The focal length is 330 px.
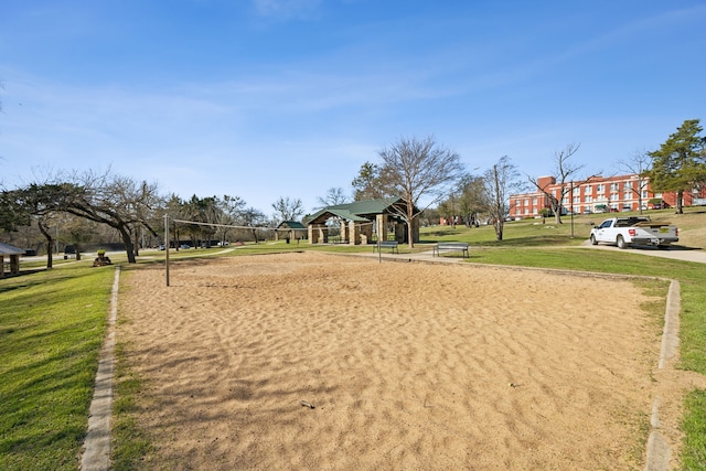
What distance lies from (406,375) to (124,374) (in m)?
3.89

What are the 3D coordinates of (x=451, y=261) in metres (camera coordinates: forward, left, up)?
(18.03, -5.37, -1.44)

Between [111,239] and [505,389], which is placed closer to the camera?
[505,389]

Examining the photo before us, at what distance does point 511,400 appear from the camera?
12.7 ft

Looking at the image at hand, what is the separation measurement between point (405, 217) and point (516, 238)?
12732 mm

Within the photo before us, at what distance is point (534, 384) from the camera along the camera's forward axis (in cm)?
423

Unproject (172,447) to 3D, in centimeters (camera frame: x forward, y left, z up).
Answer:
(305, 166, -195)

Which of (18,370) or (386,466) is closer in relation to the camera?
(386,466)

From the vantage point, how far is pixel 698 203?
58812mm

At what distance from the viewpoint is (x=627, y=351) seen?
16.9 ft

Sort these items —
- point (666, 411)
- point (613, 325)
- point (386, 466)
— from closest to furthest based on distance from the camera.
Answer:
point (386, 466) → point (666, 411) → point (613, 325)

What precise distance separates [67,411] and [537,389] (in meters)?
5.35

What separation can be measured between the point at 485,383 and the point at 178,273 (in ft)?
56.5

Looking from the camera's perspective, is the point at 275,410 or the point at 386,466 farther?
the point at 275,410

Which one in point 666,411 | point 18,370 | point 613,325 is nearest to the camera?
point 666,411

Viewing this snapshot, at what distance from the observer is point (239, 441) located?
318cm

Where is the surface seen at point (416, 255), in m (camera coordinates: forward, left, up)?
(23.03, -4.41, -1.38)

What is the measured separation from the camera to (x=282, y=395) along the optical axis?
4.06 m

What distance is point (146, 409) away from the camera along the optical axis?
145 inches

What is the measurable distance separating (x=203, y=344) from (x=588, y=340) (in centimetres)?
671

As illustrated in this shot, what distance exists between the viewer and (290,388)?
422 centimetres

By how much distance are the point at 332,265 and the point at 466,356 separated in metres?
14.9

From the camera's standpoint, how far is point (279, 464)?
2.85 meters
